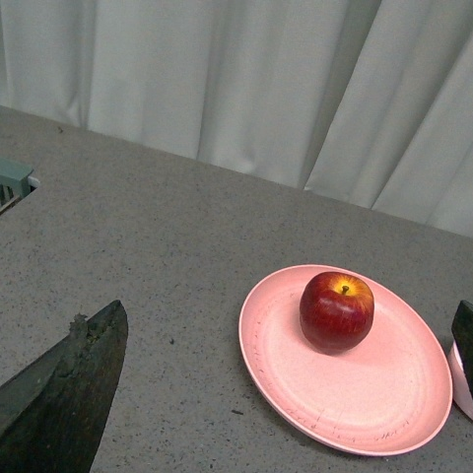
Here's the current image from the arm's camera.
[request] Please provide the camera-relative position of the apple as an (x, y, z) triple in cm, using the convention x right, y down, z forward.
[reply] (8.3, 6.6, 37.6)
